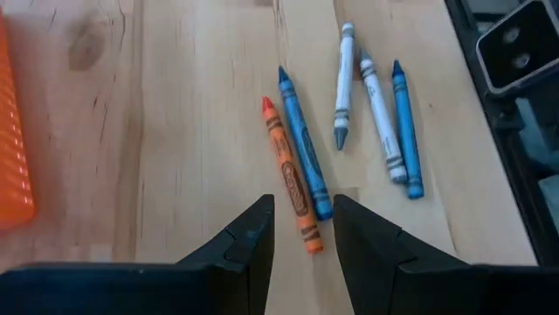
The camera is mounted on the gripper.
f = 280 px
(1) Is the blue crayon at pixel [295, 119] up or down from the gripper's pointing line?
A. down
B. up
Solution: B
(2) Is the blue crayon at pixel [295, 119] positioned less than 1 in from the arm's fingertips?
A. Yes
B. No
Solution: B
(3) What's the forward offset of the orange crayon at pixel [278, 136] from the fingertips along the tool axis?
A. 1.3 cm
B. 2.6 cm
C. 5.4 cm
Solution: C
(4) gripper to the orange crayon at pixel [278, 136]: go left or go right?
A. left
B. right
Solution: A
